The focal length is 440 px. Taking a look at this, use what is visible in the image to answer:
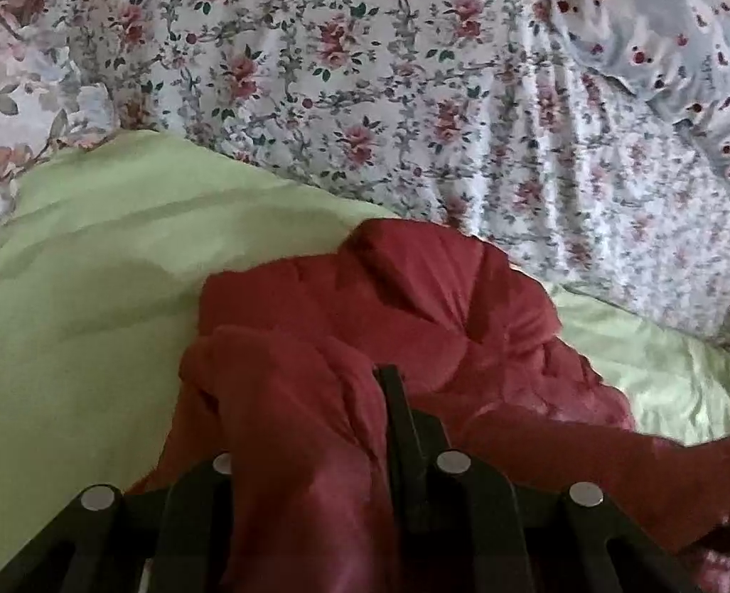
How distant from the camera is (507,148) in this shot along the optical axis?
0.459 metres

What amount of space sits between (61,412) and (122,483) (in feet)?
0.216

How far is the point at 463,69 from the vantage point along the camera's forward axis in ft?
1.299

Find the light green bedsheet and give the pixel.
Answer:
(5, 355)

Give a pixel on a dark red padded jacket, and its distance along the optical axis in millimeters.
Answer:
(431, 327), 332 millimeters

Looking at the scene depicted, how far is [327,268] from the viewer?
35.6 cm

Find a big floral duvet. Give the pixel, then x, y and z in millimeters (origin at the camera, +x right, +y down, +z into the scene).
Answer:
(346, 35), at (-15, -252, 372)

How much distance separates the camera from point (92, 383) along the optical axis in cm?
26.8

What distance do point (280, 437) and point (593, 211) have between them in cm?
56.9

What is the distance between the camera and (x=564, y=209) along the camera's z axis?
524 mm

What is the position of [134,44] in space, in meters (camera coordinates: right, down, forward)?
(-0.239, -0.262, 0.358)

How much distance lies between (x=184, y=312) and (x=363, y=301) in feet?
0.484

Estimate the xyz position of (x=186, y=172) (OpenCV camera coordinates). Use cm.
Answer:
(-18.0, -12.5, 40.6)

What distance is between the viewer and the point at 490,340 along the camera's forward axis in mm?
395

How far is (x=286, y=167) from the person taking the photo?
1.576 feet

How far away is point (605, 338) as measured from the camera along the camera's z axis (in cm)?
58.9

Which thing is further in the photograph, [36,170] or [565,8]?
[565,8]

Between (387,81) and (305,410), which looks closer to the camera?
(305,410)

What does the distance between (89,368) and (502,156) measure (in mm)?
461

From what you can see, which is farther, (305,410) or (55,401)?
(55,401)
